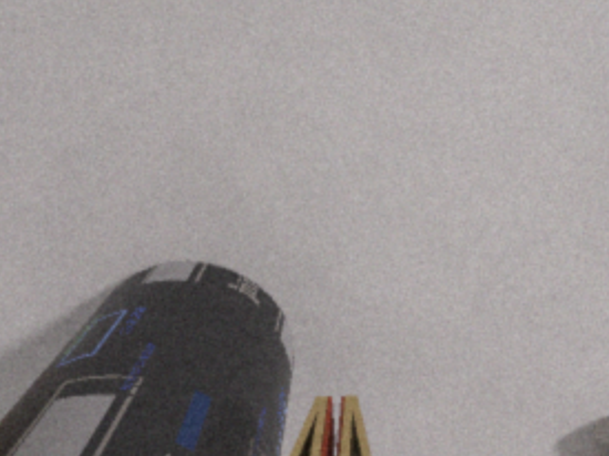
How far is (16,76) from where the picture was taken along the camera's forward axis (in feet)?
0.641

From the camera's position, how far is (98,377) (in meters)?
0.141

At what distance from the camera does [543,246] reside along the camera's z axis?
0.202 metres

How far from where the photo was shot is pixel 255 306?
0.642ft

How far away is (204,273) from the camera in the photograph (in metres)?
0.200

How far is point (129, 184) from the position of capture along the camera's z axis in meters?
0.205

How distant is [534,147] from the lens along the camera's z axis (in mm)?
190

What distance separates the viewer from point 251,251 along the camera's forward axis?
210 mm
